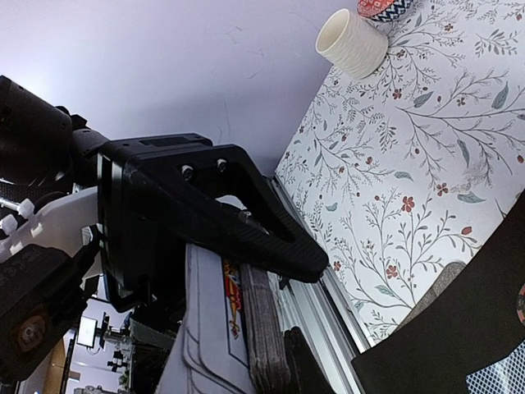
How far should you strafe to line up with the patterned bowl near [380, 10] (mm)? 175 mm right
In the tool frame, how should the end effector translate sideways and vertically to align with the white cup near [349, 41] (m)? 0.127 m right, 0.141 m up
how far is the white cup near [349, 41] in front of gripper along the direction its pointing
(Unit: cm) around 36.2 cm
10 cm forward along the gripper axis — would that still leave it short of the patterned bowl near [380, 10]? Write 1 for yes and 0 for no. 1
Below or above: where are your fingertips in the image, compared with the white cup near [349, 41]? below
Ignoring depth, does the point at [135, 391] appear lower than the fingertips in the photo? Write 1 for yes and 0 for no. 1
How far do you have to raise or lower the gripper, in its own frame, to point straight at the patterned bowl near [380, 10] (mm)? 198 mm up
